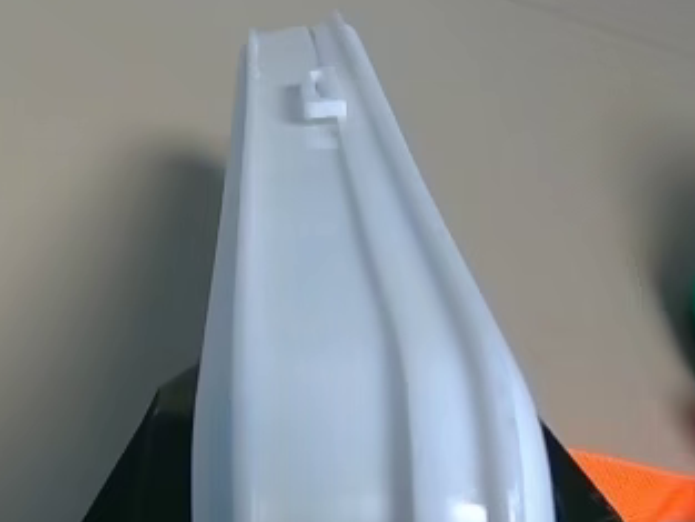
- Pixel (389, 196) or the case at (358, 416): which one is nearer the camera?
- the case at (358, 416)
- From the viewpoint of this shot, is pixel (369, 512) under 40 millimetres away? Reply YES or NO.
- NO
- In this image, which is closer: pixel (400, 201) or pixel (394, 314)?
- pixel (394, 314)
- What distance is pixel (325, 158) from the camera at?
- 120 millimetres
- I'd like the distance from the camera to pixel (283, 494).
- 75 millimetres
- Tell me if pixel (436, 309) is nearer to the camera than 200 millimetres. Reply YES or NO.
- YES
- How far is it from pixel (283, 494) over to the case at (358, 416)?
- 10 millimetres
